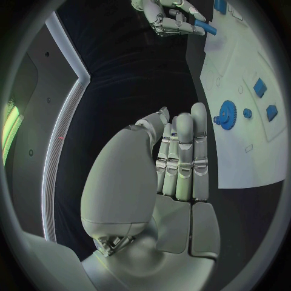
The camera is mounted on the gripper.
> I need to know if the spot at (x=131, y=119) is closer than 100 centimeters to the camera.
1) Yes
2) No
1
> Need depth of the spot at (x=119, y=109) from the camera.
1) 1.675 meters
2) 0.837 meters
2
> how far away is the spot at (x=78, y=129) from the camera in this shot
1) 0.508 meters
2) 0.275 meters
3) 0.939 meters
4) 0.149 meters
3
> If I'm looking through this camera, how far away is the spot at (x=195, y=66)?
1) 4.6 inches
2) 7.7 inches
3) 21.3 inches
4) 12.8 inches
4
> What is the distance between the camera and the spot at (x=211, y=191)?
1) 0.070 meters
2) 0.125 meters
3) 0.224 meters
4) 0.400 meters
3
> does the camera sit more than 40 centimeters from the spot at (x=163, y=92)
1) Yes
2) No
1
